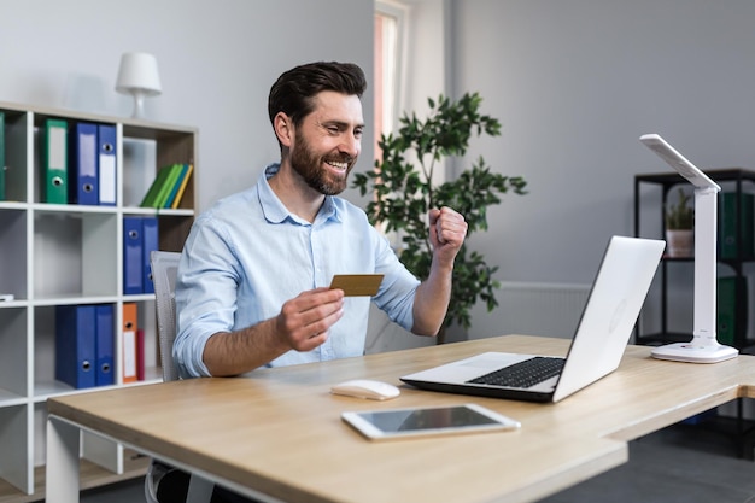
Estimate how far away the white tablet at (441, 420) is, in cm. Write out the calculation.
Endpoints: (351, 426), (506, 416)
Physical size ≈ 20.1 cm
Apparent size = sqrt((506 - 351)^2 + (426 - 416)^2) = 155 px
Focal length ≈ 740 px
Depth = focal length * physical size / apparent size = 740 * 20.1 / 155 = 96.0 cm
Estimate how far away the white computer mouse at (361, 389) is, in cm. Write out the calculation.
Endpoints: (332, 386), (399, 395)
Physical size ≈ 10.5 cm
Apparent size = sqrt((399 - 332)^2 + (395 - 386)^2) = 68 px
Depth = focal length * physical size / apparent size = 740 * 10.5 / 68 = 114.3 cm
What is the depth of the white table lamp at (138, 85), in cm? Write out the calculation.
Endpoints: (138, 51), (138, 118)
Physical size ≈ 27.0 cm
Apparent size = 118 - 51 = 67 px
Depth = focal length * physical size / apparent size = 740 * 27.0 / 67 = 298.2 cm
